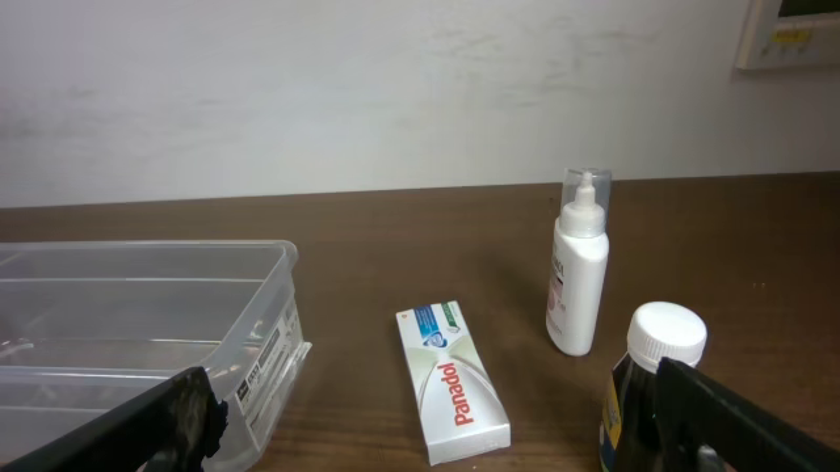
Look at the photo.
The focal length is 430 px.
Operator: Give the end-effector-frame move to the box at x=465, y=421, all three parts. In millimetres, please. A rough figure will do. Positive means right and up and forward.
Robot: (29, -138, 114)
Operator: Where does the container at x=124, y=312 sit laterally compared with the fingertips (millimetres)? A rough figure will do. Count right as positive.
Robot: -252
Operator: What is the lateral distance, with direction, from the gripper tips to the white bottle at x=582, y=243 (millimetres)? A rough figure will do. Count right as positive.
Robot: 108
